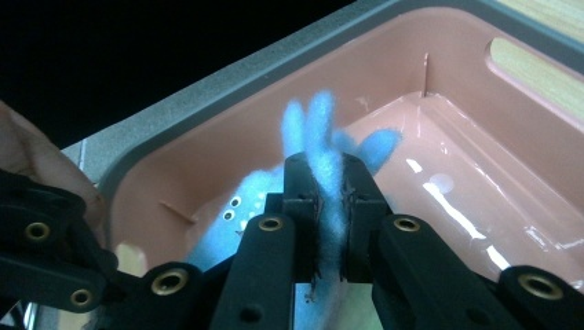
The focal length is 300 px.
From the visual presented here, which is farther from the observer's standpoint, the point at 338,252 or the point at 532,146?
the point at 532,146

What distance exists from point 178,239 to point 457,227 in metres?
0.205

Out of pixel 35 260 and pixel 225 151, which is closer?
pixel 35 260

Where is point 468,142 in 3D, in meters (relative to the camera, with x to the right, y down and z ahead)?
(0.131, -0.017, 0.220)

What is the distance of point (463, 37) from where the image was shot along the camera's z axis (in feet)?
0.631

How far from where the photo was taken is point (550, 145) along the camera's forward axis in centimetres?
17.5

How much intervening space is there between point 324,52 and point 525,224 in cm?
16.8

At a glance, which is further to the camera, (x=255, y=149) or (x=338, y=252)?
(x=255, y=149)

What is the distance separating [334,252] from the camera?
8.0 cm

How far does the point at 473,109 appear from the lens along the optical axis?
220 mm

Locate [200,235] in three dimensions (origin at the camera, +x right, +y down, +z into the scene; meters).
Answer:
(-0.076, 0.059, 0.249)

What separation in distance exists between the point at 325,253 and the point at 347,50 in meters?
0.166

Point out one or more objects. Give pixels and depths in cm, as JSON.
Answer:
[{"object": "tub", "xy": [227, 103], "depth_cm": 20.5}]

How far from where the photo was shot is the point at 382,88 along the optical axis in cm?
24.4

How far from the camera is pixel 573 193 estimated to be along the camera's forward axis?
176 mm

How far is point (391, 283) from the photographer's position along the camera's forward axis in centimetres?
6.7

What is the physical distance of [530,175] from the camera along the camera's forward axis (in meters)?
0.196

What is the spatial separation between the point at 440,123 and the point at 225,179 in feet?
0.590
